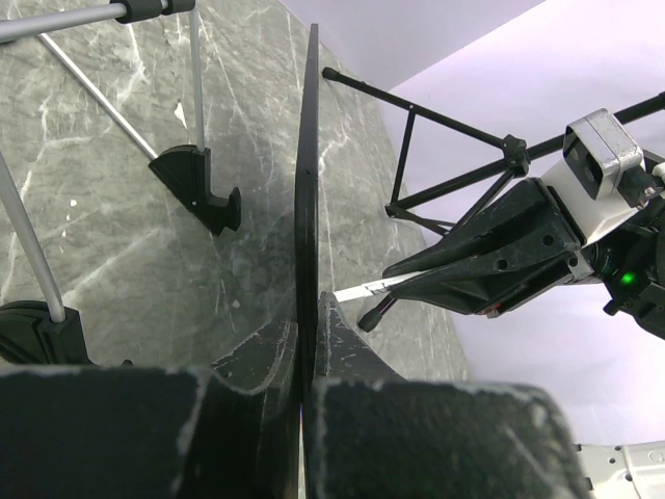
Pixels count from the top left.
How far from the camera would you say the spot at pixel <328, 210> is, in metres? Approx. 0.504 metres.
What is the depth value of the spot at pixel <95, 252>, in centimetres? Approx. 22.7 centimetres.
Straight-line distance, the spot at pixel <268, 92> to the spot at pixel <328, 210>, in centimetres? Approx. 15.7 centimetres.
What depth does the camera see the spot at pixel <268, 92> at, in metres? Approx. 0.479 metres.
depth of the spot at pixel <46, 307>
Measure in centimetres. Approx. 16.9 centimetres.
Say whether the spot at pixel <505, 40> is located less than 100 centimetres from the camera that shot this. Yes.
